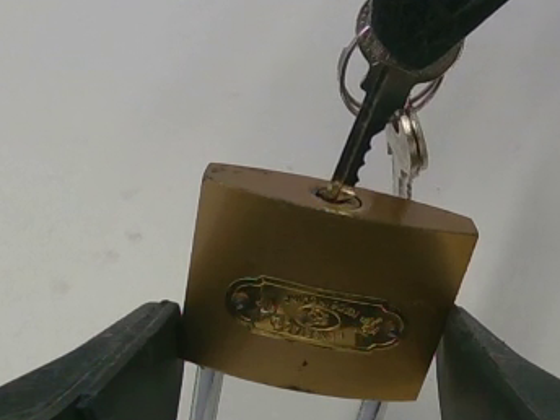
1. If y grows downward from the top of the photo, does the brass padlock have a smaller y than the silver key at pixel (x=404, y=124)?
no
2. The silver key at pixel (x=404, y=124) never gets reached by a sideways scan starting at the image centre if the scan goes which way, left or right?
left
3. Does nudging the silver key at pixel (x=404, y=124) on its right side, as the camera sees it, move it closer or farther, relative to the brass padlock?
closer
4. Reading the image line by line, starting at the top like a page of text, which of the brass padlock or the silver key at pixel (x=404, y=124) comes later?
the brass padlock
